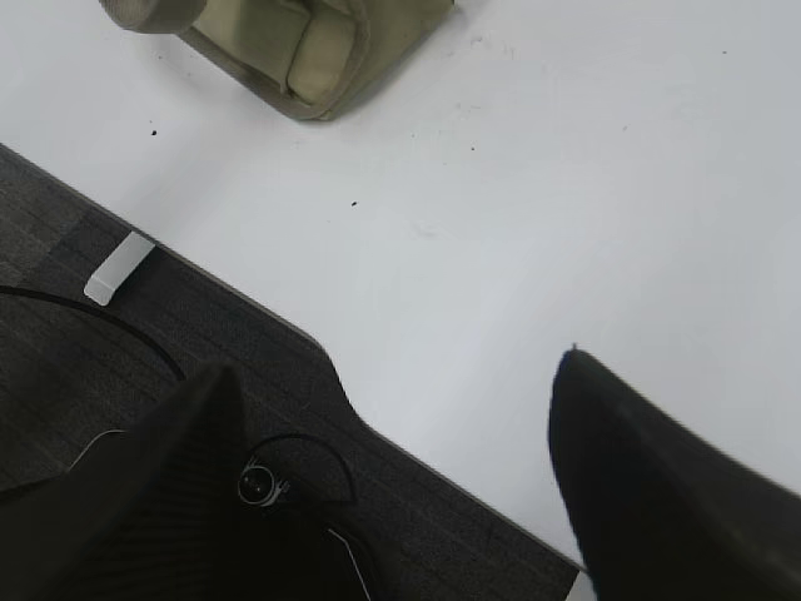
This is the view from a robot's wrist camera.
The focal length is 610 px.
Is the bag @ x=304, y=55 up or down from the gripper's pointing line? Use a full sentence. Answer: To aim directly at the bag @ x=304, y=55, the end effector must shift, in its own frame, up.
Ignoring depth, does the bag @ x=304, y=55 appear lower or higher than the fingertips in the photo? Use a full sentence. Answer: In the photo, the bag @ x=304, y=55 appears higher than the fingertips.
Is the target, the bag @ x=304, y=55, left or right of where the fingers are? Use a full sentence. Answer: Relative to the gripper, the bag @ x=304, y=55 is on the left.
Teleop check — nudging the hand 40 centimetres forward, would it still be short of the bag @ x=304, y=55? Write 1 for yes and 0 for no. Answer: 0
